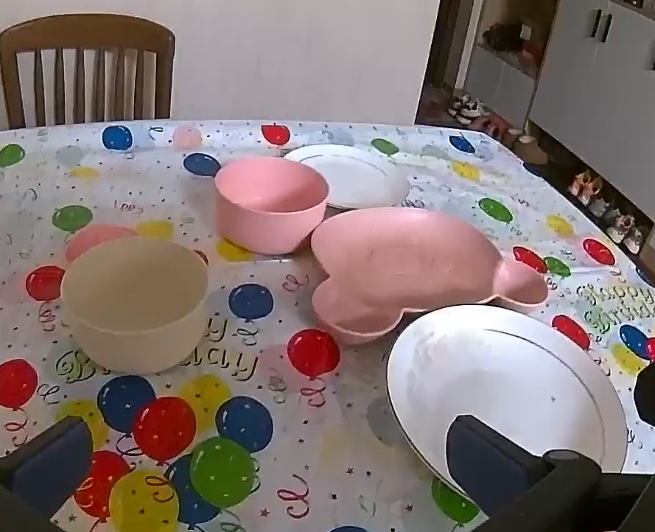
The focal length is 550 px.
Please report the distance between the lens and the spot at (x=346, y=134).
Answer:
77.8 centimeters
quick check: the spot at (x=76, y=225) or the spot at (x=465, y=362) closer to cam?
Answer:
the spot at (x=465, y=362)
Looking at this photo, what's the depth of the spot at (x=281, y=440)?
Answer:
37.0 centimeters
What's the depth of the spot at (x=203, y=68) in this frame?
Answer:
134.9 centimeters
Compared with the spot at (x=590, y=26), is the spot at (x=469, y=37) closer to the camera?
Answer:
no
Quick check: how far is the spot at (x=346, y=134) from the spot at (x=281, y=440)?
Answer:
51.6 centimeters
